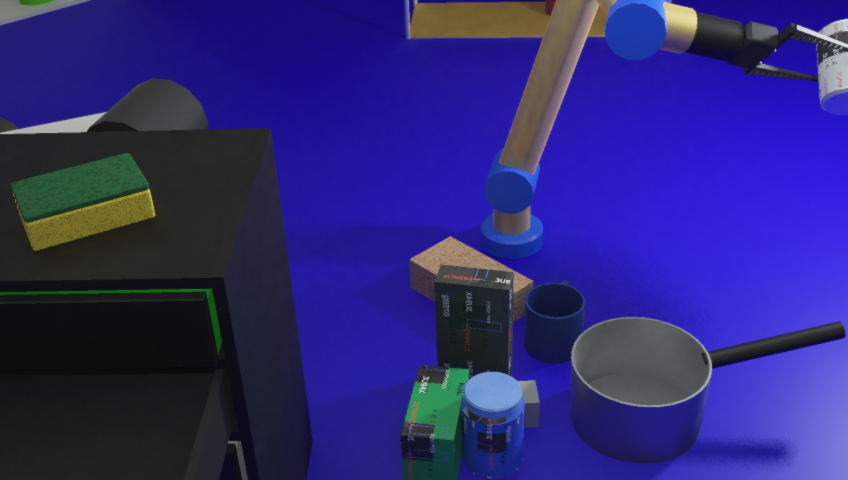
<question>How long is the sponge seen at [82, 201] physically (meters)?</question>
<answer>The estimated length of the sponge seen at [82, 201] is 0.11 metres.</answer>
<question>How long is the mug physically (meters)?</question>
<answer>The estimated length of the mug is 0.11 metres.</answer>
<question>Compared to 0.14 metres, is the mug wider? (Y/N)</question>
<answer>N</answer>
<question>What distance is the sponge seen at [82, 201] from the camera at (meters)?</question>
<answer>The depth of the sponge seen at [82, 201] is 0.86 metres.</answer>
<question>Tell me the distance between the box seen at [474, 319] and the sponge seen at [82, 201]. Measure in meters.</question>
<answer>The distance from the box seen at [474, 319] to the sponge seen at [82, 201] is 0.56 metres.</answer>
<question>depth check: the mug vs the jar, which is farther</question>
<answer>Depth comparison of the mug and the jar: the farther is the mug.</answer>
